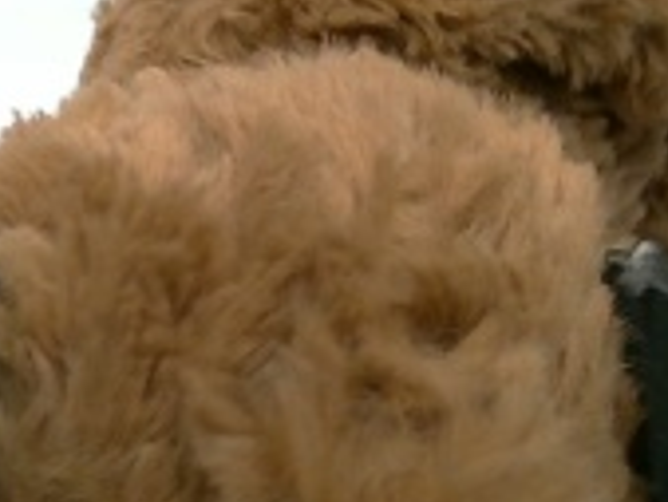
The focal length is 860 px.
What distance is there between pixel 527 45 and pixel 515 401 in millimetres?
72

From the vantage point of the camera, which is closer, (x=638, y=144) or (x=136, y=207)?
(x=136, y=207)

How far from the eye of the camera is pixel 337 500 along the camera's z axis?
0.08 metres

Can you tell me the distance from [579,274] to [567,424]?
1.7cm

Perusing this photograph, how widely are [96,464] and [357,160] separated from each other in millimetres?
43

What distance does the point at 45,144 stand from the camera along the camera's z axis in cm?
10.2

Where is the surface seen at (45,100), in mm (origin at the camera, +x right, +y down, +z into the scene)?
(-100, -52, 286)

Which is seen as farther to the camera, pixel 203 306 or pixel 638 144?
pixel 638 144

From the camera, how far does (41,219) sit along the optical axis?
0.09 metres

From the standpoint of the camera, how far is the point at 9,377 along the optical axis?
0.278 feet

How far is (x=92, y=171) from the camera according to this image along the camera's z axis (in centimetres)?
9.4

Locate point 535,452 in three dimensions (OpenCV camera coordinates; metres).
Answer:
(0.019, 0.020, 0.086)

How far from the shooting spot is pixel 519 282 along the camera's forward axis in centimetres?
9.4

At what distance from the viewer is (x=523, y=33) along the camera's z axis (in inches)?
5.61

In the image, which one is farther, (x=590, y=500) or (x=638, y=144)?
(x=638, y=144)

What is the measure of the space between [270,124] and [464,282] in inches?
1.16

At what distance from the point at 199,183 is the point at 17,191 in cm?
2.2

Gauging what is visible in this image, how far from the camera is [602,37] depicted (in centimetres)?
14.5

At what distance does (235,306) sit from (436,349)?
0.02m

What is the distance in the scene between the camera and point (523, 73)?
146 mm

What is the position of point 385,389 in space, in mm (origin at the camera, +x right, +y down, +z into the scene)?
(5, 14, 87)
